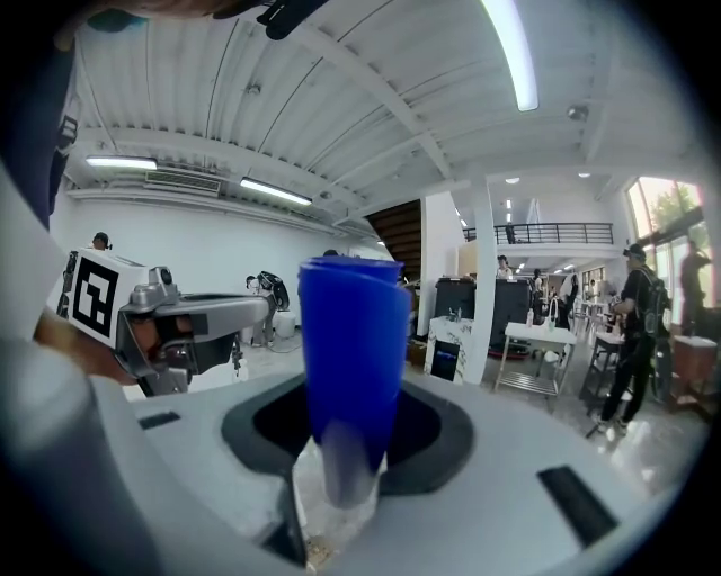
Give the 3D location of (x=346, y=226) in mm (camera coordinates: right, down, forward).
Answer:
(-115, -1601, 4148)

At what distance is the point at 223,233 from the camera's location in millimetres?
2879

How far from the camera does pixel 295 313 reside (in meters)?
4.077

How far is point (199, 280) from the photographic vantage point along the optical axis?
263.9 cm

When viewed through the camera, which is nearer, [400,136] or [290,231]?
[400,136]

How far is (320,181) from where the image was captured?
2.470 meters

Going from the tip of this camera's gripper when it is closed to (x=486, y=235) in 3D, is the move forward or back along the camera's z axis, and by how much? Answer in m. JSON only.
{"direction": "forward", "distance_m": 1.611}

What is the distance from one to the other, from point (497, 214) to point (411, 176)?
5.134 metres

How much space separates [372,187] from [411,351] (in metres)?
2.809

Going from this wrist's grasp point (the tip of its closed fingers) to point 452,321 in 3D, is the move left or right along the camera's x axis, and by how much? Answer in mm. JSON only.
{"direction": "right", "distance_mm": 1261}

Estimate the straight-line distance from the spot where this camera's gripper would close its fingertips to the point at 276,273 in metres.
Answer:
4.013

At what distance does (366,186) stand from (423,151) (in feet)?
3.855

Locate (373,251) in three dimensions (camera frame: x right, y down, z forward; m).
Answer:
(0.795, -1.365, 5.908)

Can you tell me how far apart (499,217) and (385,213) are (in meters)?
5.176

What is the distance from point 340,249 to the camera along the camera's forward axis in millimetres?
4927

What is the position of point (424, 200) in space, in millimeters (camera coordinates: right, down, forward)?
(1220, -1488, 2519)

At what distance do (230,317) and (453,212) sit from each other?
15.947 feet

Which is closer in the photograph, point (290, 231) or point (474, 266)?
point (474, 266)

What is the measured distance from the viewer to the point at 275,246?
11.966 feet

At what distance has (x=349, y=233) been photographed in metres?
4.505

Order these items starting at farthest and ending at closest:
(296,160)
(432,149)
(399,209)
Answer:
1. (399,209)
2. (296,160)
3. (432,149)

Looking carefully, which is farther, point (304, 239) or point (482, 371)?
point (304, 239)

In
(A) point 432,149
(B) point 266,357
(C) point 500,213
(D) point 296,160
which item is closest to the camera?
(A) point 432,149

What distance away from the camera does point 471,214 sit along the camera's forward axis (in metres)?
4.773

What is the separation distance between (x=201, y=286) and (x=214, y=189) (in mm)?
1800

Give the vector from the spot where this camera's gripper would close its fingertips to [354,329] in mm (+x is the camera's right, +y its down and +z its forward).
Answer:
(8, -41, -54)

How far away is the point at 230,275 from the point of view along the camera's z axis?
3040 millimetres
